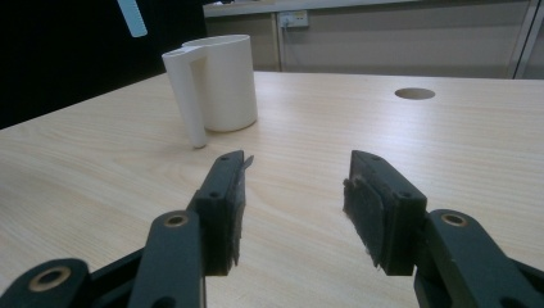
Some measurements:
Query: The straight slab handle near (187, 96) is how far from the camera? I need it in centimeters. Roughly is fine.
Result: Estimated at 26cm.
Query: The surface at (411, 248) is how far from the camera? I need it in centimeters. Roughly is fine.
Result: Estimated at 7cm.
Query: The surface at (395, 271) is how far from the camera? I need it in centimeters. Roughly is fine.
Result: Estimated at 8cm.
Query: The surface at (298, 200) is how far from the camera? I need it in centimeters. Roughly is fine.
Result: Estimated at 21cm.
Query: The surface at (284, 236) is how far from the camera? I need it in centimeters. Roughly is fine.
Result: Estimated at 18cm.
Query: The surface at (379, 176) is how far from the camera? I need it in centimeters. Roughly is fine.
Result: Estimated at 8cm.
